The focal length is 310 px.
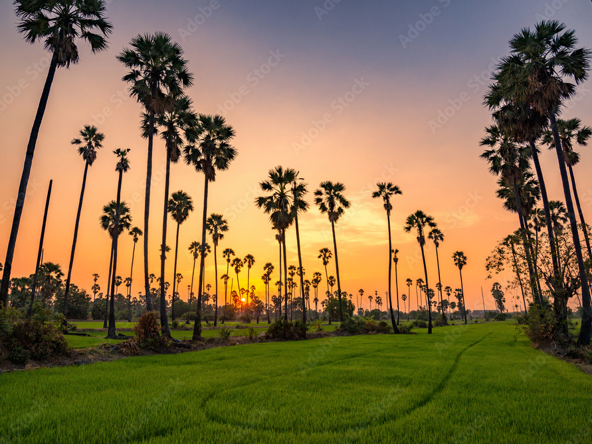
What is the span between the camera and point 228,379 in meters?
10.8

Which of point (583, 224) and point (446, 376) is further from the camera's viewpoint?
point (583, 224)

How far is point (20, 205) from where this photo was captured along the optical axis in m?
14.3

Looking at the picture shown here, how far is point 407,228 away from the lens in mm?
50681

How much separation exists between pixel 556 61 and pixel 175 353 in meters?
29.3

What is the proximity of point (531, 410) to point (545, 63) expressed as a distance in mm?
21264

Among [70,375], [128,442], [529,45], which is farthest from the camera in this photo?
[529,45]

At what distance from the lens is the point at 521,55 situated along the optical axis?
21.5 meters

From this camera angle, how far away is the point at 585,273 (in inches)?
799

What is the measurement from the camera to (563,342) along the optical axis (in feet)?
68.2

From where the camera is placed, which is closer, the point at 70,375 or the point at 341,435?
the point at 341,435

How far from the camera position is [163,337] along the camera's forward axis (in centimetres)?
1934

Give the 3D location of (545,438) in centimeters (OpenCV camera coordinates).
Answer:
(466, 405, 596)

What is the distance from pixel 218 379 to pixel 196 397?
2.39 metres

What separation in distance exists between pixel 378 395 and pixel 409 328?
4028 cm

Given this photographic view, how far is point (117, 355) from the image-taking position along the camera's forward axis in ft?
53.3

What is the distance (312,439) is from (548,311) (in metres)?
24.6

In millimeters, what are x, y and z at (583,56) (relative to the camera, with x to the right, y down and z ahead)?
(16746, -9694, 18698)

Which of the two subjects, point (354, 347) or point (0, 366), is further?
point (354, 347)

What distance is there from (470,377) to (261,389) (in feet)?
26.1

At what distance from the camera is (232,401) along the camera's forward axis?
8180 mm

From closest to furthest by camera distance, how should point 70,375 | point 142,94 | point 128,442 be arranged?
point 128,442 < point 70,375 < point 142,94

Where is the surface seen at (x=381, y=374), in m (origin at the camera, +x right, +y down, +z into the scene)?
(3.28, 5.96, 12.18)
